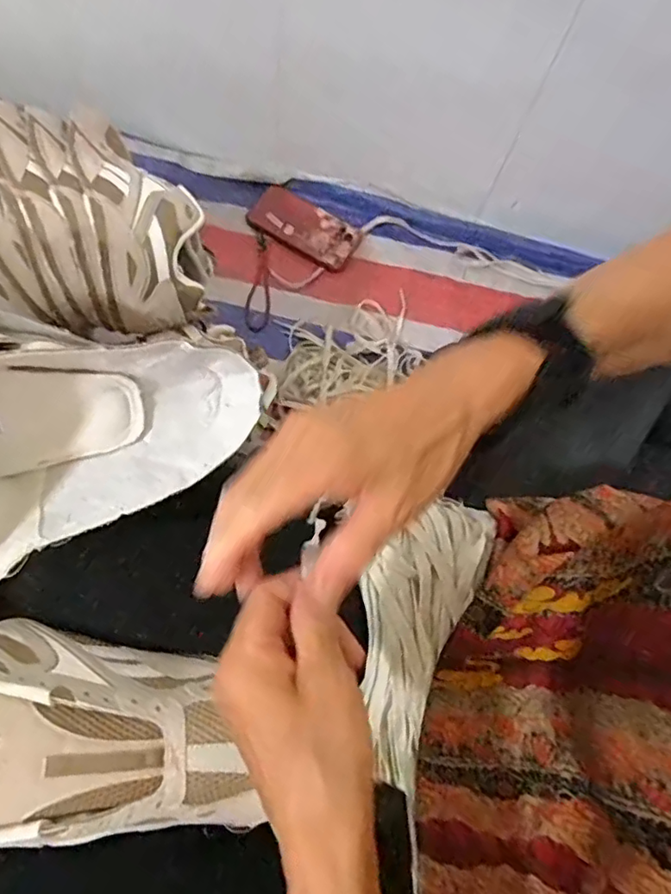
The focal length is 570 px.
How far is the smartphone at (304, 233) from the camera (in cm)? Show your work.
Opposite edges: (257, 201), (352, 255)
Real span parallel to the image plane ~ 16.1 cm
Span in pixels = sqrt((352 - 257)**2 + (255 - 201)**2) = 109 px
Distance = focal length * real span / span in pixels = 570 * 16.1 / 109 = 84.2 cm
